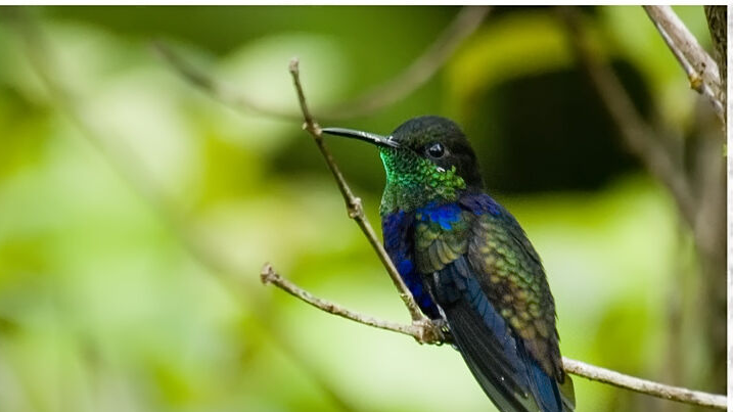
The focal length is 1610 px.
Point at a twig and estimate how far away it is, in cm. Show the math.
Pixel: (568, 361)
Edge pixels: (262, 279), (724, 406)
Size in pixels = √((724 − 262)² + (406 − 279)²) = 479 px
Actual size ≈ 10.7 cm
Depth = focal length × actual size / size in pixels = 1610 × 10.7 / 479 = 36.0 cm
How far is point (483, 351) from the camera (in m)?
0.369
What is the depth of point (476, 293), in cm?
38.4
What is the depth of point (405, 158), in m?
0.385
